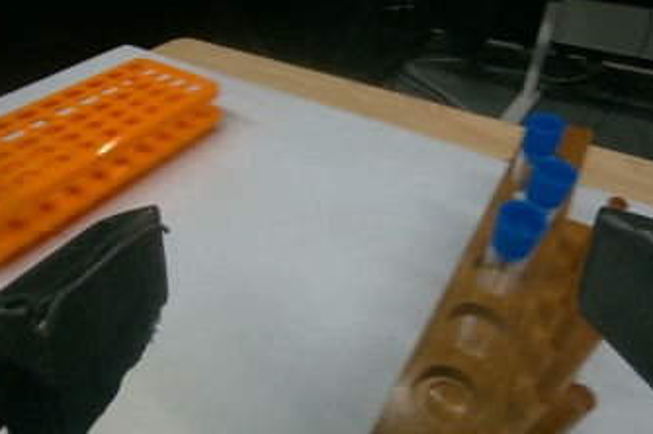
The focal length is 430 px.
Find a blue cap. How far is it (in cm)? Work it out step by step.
Position in the image: (519, 219)
Opposite edges: (499, 254), (533, 203)
Apparent size = sqrt((533 - 499)^2 + (254 - 203)^2) = 61 px
Physical size ≈ 2.1 cm
Depth = focal length * physical size / apparent size = 430 * 2.1 / 61 = 14.8 cm
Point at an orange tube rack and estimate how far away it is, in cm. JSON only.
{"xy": [30, 167], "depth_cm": 31.1}
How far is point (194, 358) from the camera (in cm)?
24.5
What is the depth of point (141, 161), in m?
0.360
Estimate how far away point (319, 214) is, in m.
0.330
